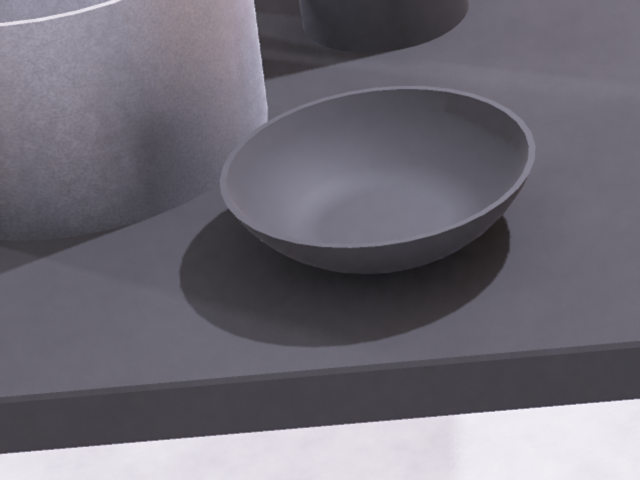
Query: Quick one: depth of the point at [329, 264]? In feet, please. No need to be exact.
Result: 4 ft.
Query: Give me the depth of the point at [621, 288]. In feet, please. No need to be exact.
Result: 4 ft.
Query: Is the bowl located at [379, 177] less than 3 ft out from the lens? Yes or no?
Result: No.
